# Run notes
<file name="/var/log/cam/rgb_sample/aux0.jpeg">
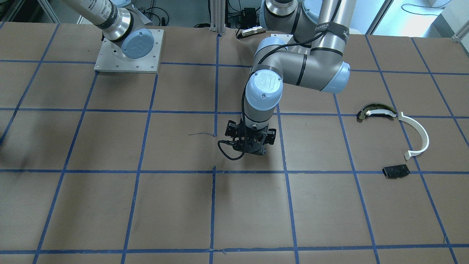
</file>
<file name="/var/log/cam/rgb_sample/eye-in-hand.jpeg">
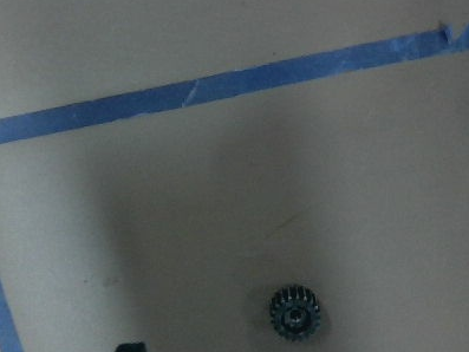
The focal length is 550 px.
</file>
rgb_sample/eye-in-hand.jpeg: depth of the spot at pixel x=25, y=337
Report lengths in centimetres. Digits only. 25.2
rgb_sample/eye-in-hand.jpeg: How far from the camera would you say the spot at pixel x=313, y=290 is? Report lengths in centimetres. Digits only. 24.3
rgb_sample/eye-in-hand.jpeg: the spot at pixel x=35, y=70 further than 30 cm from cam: nope
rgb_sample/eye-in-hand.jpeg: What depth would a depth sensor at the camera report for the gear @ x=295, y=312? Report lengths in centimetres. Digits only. 24.2
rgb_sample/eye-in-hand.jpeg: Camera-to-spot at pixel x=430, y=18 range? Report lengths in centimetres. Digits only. 21.1
